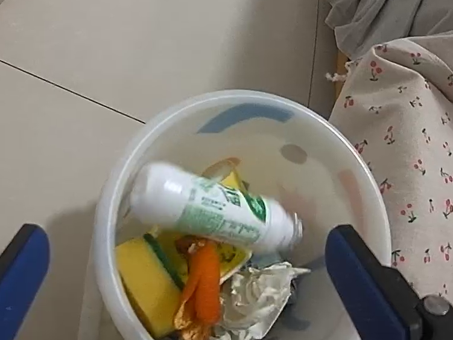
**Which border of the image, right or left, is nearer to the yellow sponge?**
Left

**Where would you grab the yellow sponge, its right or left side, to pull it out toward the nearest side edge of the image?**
Left

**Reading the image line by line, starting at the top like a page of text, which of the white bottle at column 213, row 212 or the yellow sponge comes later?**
The yellow sponge

